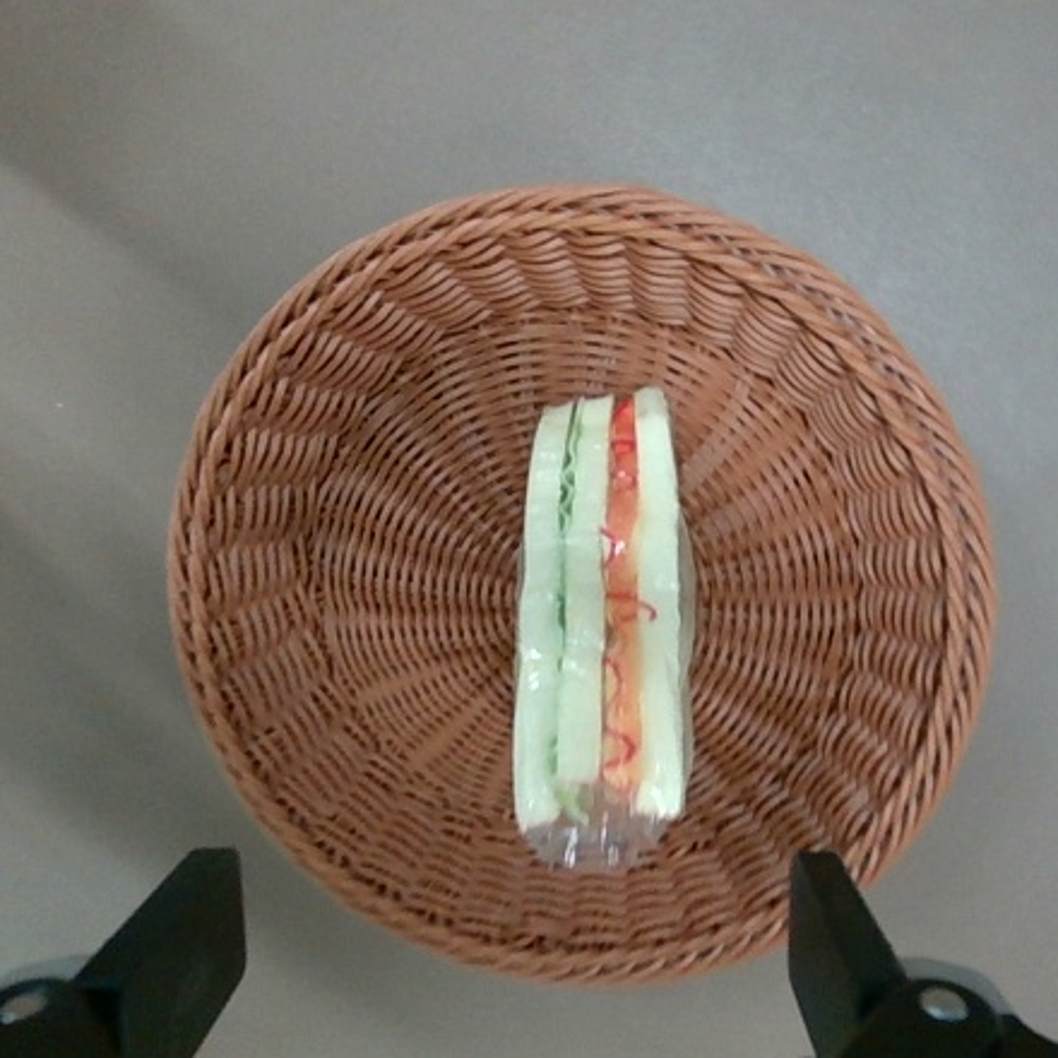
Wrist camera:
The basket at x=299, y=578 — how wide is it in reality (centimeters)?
Approx. 28.9cm

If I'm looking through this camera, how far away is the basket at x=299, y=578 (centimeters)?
Approx. 37.9cm

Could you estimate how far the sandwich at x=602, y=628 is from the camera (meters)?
Approx. 0.283m

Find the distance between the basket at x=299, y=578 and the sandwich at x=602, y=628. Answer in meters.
Approx. 0.156m

